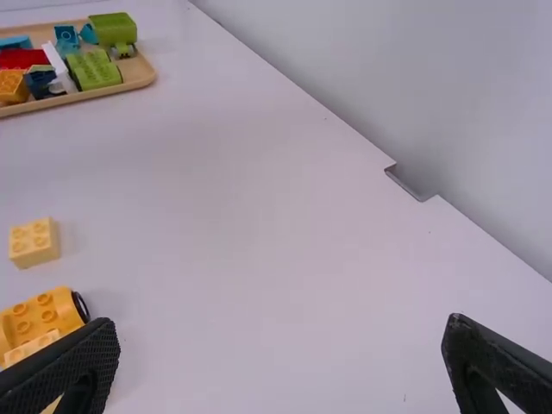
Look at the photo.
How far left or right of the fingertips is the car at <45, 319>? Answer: left 17.4 cm
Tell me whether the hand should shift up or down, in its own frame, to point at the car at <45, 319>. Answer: down
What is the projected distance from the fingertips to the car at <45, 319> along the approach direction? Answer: about 11.8 cm
